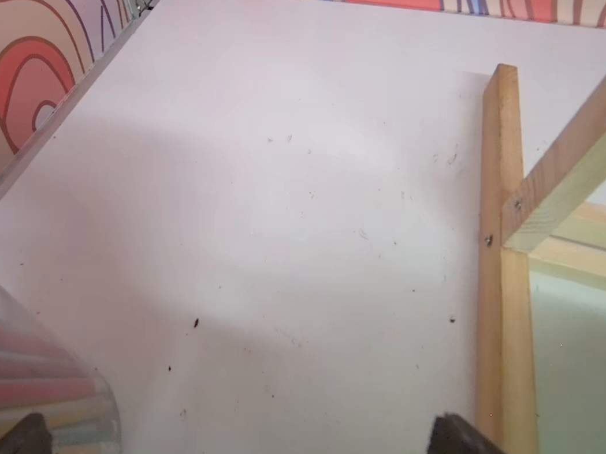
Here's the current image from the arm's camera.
Depth-wise, which is further back, pixel (405, 419) or pixel (178, 174)? pixel (178, 174)
what is distance of pixel (508, 299) to the camera
In mm, please. Just the number. 192
Estimate the camera's range to pixel (24, 217). In mm, please. Just the number. 215
Work out how far pixel (128, 265) is from the camera's viewpoint. In mm, please. Just the number. 206
Looking at this photo, is pixel (251, 50) or pixel (432, 286) farther from where the picture was taken? pixel (251, 50)
